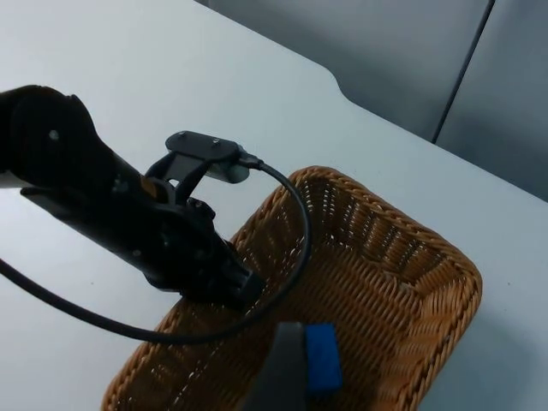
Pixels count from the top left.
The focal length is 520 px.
Tell me how far into the scene the spot at (80, 396) sits, measured from the camera. Use centimeters. -> approx. 44.4 centimeters
The spot at (196, 158) is how far from the camera? Use centimeters. -> approx. 37.6 centimeters
which is nearer, the spot at (274, 226) or the spot at (450, 62) -> the spot at (274, 226)
the depth at the spot at (312, 198)? Use centimeters. -> approx. 48.4 centimeters
If I'm looking through this camera, how far away is the spot at (21, 219)? Use centimeters. -> approx. 52.8 centimeters
is the spot at (163, 23) closer than 40 centimeters to the camera
Write 1 for yes and 0 for no. -> 0
How far off is the spot at (274, 226) from the spot at (196, 158)? Use centimeters. -> approx. 11.8 centimeters
